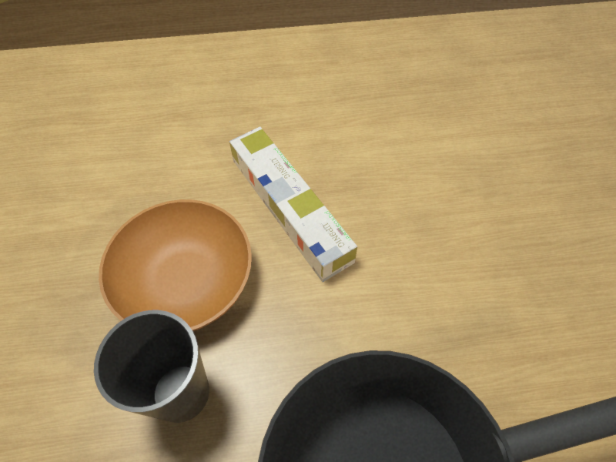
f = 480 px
Question: Give me the range from the camera to the box at (293,204).
[a] 47.0 inches
[b] 19.3 inches
[c] 30.1 inches
Answer: b

Question: How far from the camera would you say the bowl at (176,262) is?
[a] 11.3 inches
[b] 19.4 inches
Answer: b

Question: Find the distance between the cup at (152,367) and the camera.
[a] 32.1 inches
[b] 16.3 inches
[c] 4.2 inches
[d] 8.3 inches
Answer: b

